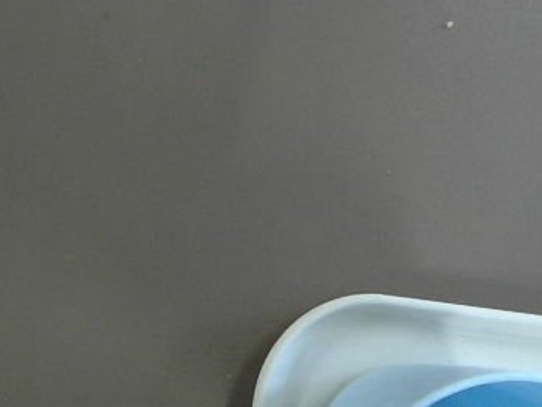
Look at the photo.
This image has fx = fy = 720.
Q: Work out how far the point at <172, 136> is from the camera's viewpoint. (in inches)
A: 8.9 inches or so.
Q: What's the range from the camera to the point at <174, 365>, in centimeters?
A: It's 22.4 centimeters away.
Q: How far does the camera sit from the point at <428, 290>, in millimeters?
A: It's roughly 234 millimeters from the lens.
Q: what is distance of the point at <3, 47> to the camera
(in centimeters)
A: About 22.0 centimeters.
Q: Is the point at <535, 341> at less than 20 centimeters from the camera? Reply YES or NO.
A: NO.
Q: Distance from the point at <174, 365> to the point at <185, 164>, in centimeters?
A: 6.2 centimeters
